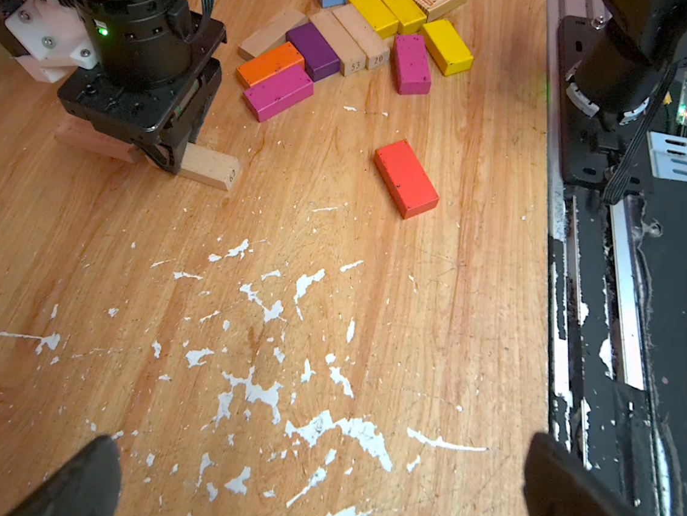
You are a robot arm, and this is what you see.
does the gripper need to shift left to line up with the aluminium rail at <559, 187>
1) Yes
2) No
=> 2)
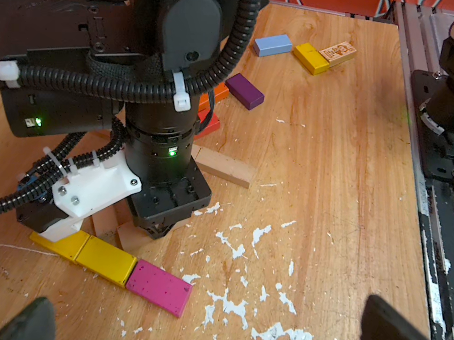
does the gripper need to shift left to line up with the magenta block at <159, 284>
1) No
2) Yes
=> 2)
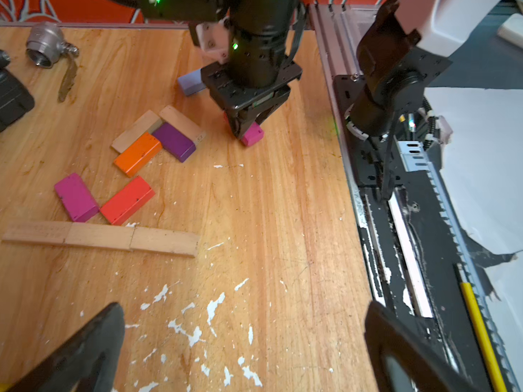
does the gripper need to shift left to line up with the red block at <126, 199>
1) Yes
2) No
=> 1)
